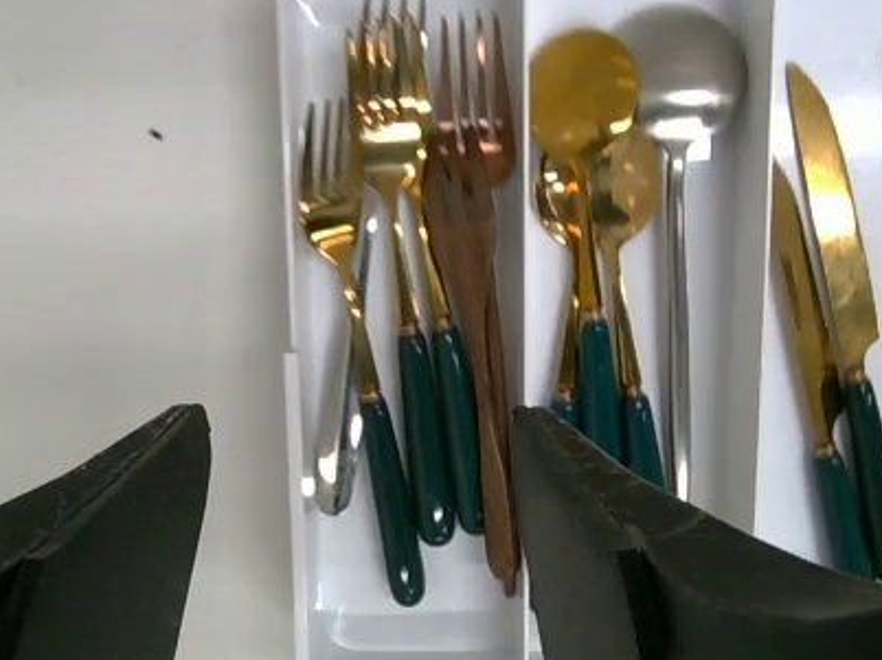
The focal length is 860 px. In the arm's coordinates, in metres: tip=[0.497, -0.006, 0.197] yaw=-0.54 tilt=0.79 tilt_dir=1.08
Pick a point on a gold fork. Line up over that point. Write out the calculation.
Gold fork: at (330, 165)
Going straight down, the gripper lands at: (395, 327)
Gap right in the image ≈ -0.022 m
Gap up in the image ≈ 0.059 m
Image right, in the arm's axes = (cos(yaw), sin(yaw)) = (cos(-0.54), sin(-0.54)) = (0.858, -0.514)
Image up, in the arm's axes = (-sin(yaw), cos(yaw)) = (0.514, 0.858)
Move = gap right * image right + gap up * image up = -0.022 * (0.858, -0.514) + 0.059 * (0.514, 0.858) = (0.011, 0.062) m
Target = tip + move = (0.497, -0.006) + (0.011, 0.062) = (0.508, 0.056) m
Distance to move = sqrt(0.011^2 + 0.062^2) = 0.063 m
Already lined up (within 0.02 m)? 0.063 >= 0.02, so no
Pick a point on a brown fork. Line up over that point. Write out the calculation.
Brown fork: at (457, 176)
Going straight down, the gripper lands at: (395, 327)
Gap right in the image ≈ 0.022 m
Gap up in the image ≈ 0.054 m
Image right, in the arm's axes = (cos(yaw), sin(yaw)) = (cos(-0.54), sin(-0.54)) = (0.858, -0.514)
Image up, in the arm's axes = (-sin(yaw), cos(yaw)) = (0.514, 0.858)
Move = gap right * image right + gap up * image up = 0.022 * (0.858, -0.514) + 0.054 * (0.514, 0.858) = (0.047, 0.035) m
Target = tip + move = (0.497, -0.006) + (0.047, 0.035) = (0.544, 0.029) m
Distance to move = sqrt(0.047^2 + 0.035^2) = 0.059 m
Already lined up (within 0.02 m)? 0.059 >= 0.02, so no
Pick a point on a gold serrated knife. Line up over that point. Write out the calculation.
Gold serrated knife: at (817, 143)
Going straight down, the gripper lands at: (395, 327)
Gap right in the image ≈ 0.152 m
Gap up in the image ≈ 0.065 m
Image right, in the arm's axes = (cos(yaw), sin(yaw)) = (cos(-0.54), sin(-0.54)) = (0.858, -0.514)
Image up, in the arm's axes = (-sin(yaw), cos(yaw)) = (0.514, 0.858)
Move = gap right * image right + gap up * image up = 0.152 * (0.858, -0.514) + 0.065 * (0.514, 0.858) = (0.164, -0.022) m
Target = tip + move = (0.497, -0.006) + (0.164, -0.022) = (0.661, -0.028) m
Distance to move = sqrt(0.164^2 + (-0.022)^2) = 0.165 m
Already lined up (within 0.02 m)? 0.165 >= 0.02, so no
